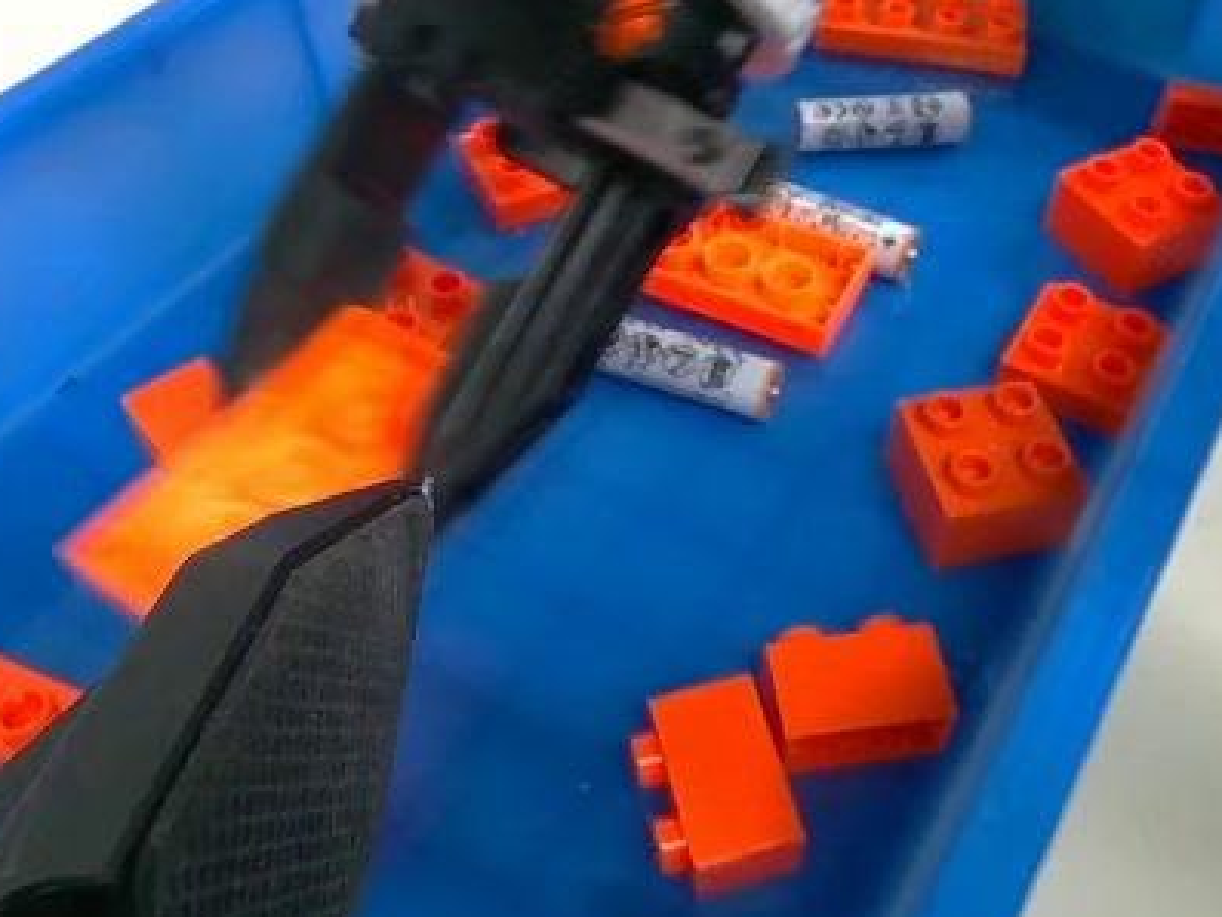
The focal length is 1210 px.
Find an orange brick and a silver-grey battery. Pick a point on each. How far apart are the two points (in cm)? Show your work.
Orange brick: at (992, 481), depth ≈ 22.2 cm
Silver-grey battery: at (897, 241), depth ≈ 27.7 cm
Gap in the image plane ≈ 5.4 cm
Depth gap = 27.7 - 22.2 = 5.5 cm
Straight-line distance = √(gap in the image plane² + depth gap²) = √(5.4² + 5.5²) = 7.7 cm
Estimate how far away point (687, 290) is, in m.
0.265
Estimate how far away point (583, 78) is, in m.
0.178
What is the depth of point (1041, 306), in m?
0.270
